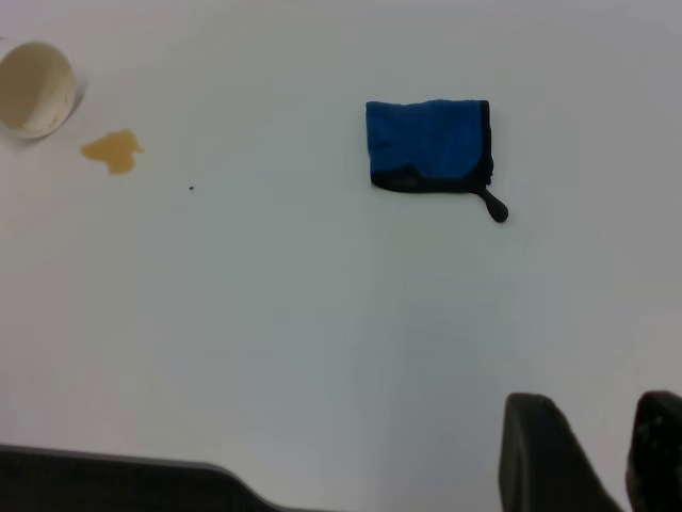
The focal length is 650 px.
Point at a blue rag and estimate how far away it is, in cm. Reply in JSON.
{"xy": [429, 146], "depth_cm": 59.9}
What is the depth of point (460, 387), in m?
0.493
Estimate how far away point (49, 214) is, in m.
0.575
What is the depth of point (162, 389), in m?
0.493
